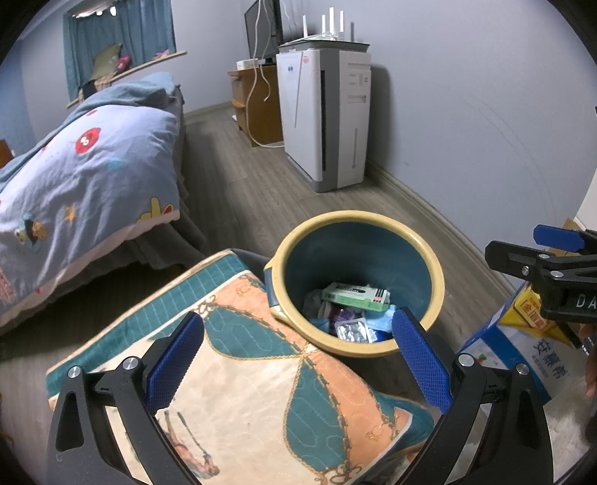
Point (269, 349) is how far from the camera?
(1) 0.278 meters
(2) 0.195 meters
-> 1
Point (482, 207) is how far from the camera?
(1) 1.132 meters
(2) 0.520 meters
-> 2
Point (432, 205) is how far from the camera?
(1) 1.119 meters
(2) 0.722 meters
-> 2
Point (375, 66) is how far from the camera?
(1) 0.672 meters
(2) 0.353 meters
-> 1
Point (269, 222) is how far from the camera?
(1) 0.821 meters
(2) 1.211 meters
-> 1
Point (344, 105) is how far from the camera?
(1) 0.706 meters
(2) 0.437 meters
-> 1
